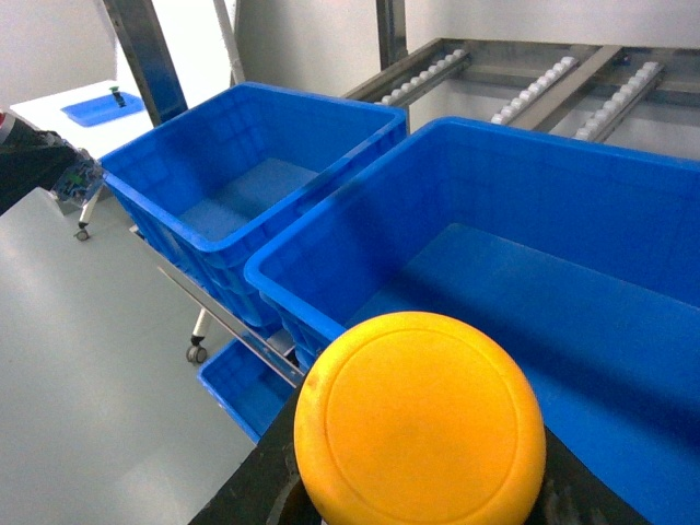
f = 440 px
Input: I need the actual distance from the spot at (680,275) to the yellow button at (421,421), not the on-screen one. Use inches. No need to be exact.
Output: approx 19 inches
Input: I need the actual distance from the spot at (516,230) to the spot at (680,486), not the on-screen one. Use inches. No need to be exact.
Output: approx 12 inches
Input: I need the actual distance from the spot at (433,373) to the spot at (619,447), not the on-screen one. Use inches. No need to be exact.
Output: approx 16 inches
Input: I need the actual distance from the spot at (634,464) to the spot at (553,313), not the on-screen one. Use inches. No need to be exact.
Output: approx 7 inches
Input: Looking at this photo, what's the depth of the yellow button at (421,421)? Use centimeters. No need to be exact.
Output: About 7 centimeters from the camera.
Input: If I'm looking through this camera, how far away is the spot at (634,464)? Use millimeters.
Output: Roughly 367 millimeters.
